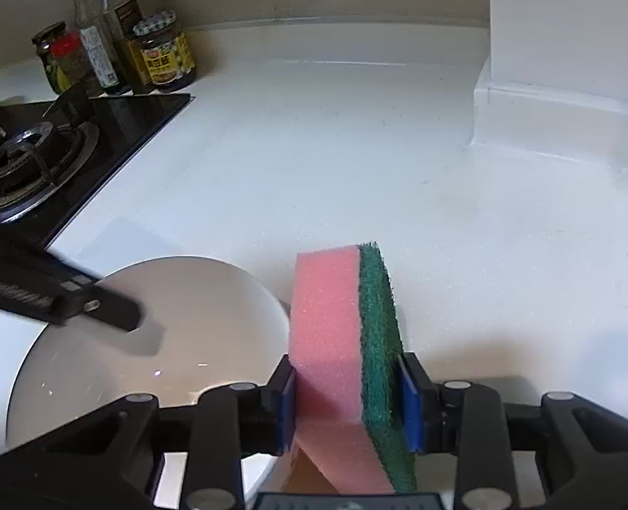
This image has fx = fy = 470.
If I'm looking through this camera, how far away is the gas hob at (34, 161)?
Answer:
45.4 cm
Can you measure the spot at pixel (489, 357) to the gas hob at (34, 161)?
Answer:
48.9 cm
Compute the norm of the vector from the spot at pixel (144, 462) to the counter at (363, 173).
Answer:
31.6 cm
